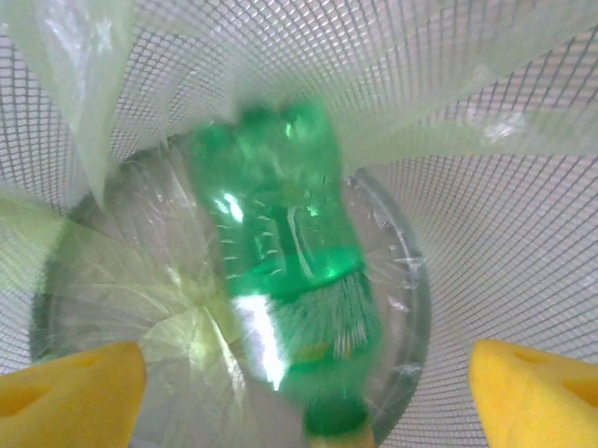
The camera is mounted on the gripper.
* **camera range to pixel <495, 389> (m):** 0.08
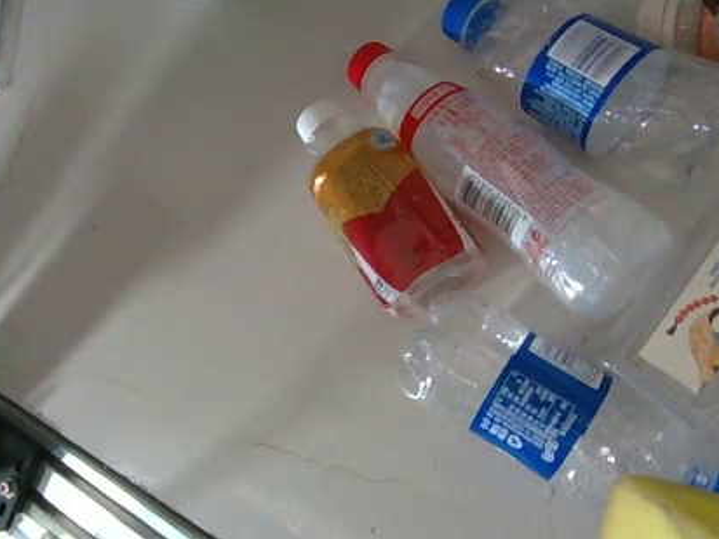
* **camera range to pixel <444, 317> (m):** 0.33
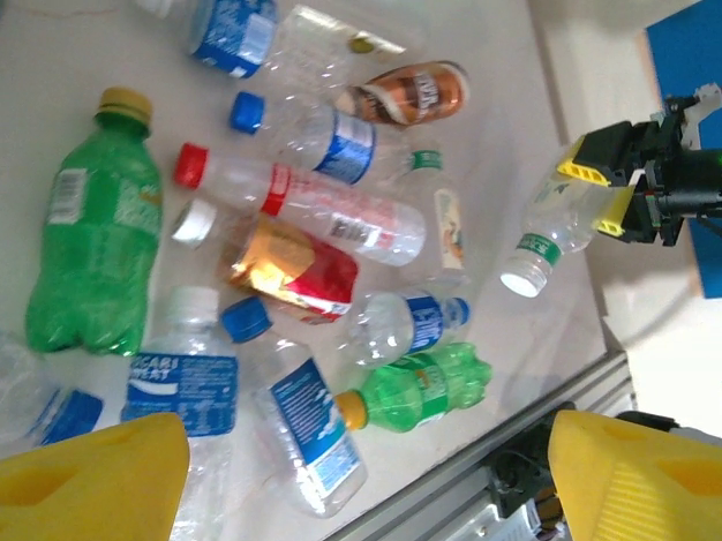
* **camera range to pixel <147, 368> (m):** 0.26
